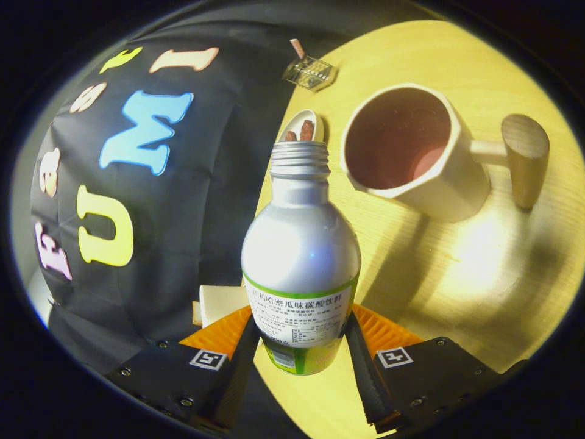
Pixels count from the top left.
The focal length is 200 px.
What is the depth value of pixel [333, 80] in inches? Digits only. 15.1
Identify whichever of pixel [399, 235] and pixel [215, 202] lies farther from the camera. pixel [215, 202]
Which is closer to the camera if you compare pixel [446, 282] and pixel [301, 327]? pixel [301, 327]
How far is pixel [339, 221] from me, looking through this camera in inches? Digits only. 3.6
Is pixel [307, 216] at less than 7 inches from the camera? Yes
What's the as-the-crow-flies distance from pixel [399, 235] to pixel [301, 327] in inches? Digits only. 6.5
